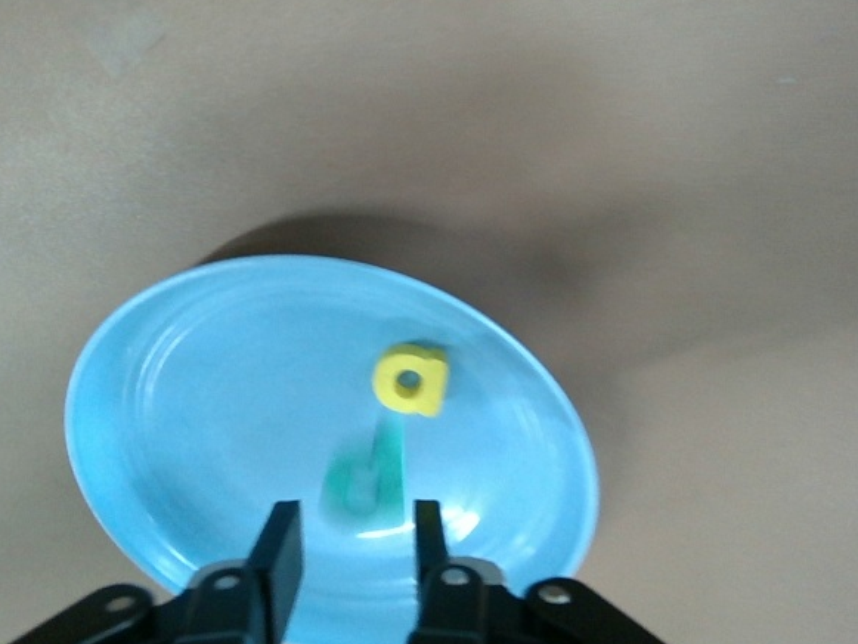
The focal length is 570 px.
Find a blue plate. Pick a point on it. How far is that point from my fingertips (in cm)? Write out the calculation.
Where the fingertips would meet: at (357, 533), depth ~ 16.4 cm
Blue plate: at (219, 395), depth ~ 22.1 cm
Forward = object depth - fingertip depth = 22.1 - 16.4 = 5.7 cm
Right of the fingertips ~ -5.7 cm
Down from the fingertips ~ -3.2 cm
Distance = sqrt(forward**2 + right**2 + down**2) = sqrt(5.7**2 + (-5.7)**2 + (-3.2)**2) = 8.7 cm
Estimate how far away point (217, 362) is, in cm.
21.2
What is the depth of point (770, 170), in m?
0.163
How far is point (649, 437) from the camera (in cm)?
21.2
